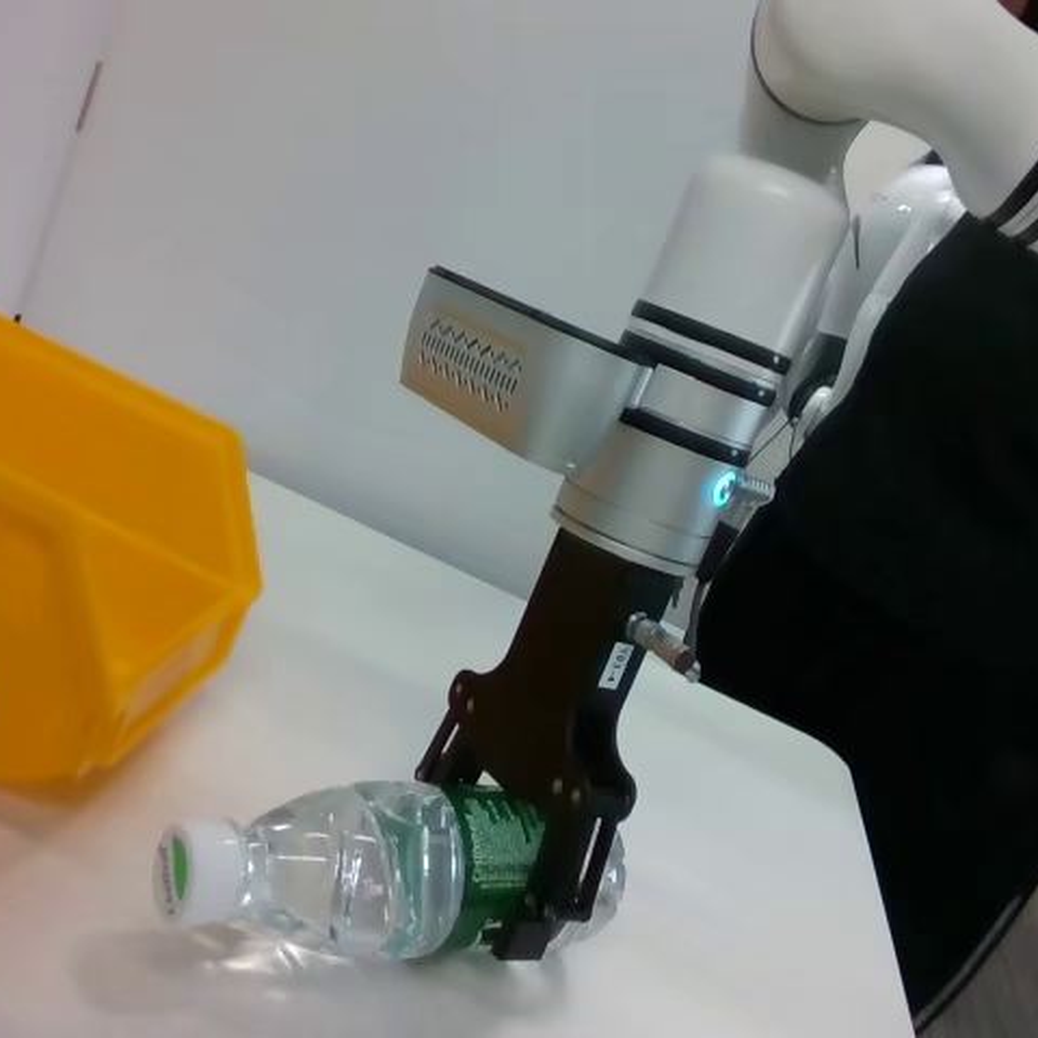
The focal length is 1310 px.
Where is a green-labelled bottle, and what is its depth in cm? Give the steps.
Location: (368, 874)
Opposite edges: (156, 854), (527, 879)
Size in pixels = √((527 − 156)² + (879 − 854)²) = 372 px
Real size ≈ 13.0 cm
Depth = focal length × real size ÷ size in pixels = 1310 × 13.0 ÷ 372 = 45.8 cm
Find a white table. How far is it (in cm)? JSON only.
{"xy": [753, 866], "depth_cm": 64.7}
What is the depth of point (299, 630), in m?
0.67
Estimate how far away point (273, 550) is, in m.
0.75
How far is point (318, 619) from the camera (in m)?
0.69
